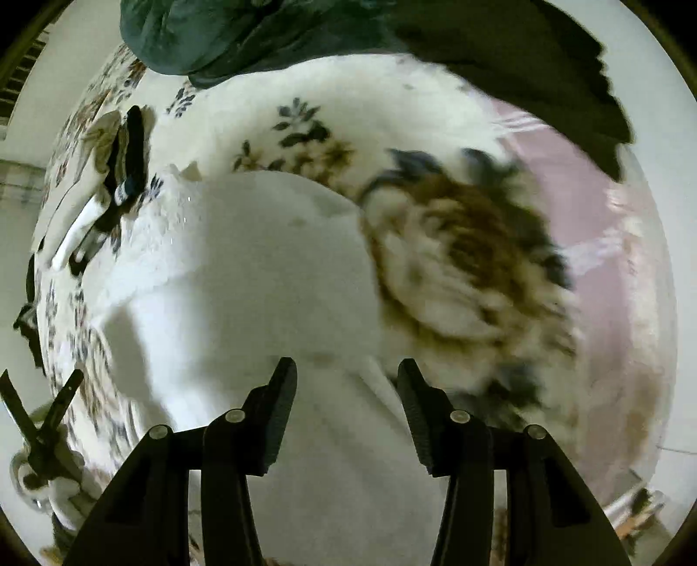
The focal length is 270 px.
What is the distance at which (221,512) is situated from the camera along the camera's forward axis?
1.56 inches

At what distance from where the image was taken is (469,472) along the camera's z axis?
0.050 meters

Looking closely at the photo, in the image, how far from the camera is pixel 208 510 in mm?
39

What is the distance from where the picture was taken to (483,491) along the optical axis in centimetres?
4.4

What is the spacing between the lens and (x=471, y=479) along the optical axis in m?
0.048

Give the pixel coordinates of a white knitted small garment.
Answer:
(262, 271)

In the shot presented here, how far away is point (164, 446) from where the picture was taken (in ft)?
0.181

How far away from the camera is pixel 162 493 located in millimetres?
42
